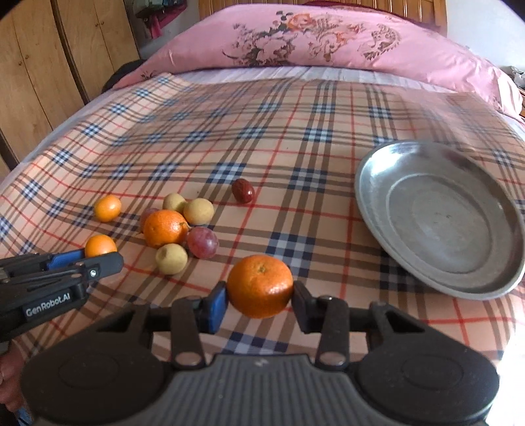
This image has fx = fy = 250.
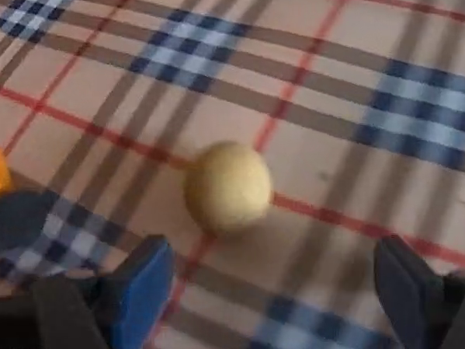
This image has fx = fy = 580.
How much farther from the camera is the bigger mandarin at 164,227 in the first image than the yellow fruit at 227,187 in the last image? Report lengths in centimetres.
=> 3.4
